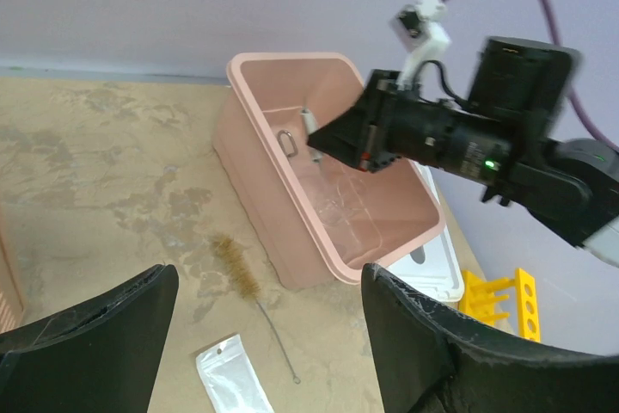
Input: How far does the arm still need to advance before the fingertips are even with the brush located at x=229, y=253?
Output: 19.6 cm.
Input: Would you say the brush located at x=229, y=253 is left or right of the gripper?
Output: Left.
Input: left or right of the jaws: the pink bin located at x=338, y=217
Output: Right.
Input: Report the distance the pink bin located at x=338, y=217 lies ahead of the fingertips along the gripper's heading.
Output: 30.4 cm.
